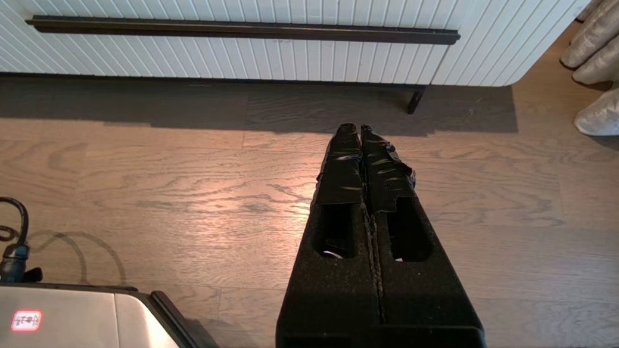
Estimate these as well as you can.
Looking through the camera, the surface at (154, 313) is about 43.8 centimeters away.
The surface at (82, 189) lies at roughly 73.7 centimeters from the camera.
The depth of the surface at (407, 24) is 51.2 centimeters.
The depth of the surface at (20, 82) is 81.5 centimeters.
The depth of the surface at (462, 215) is 69.7 centimeters.
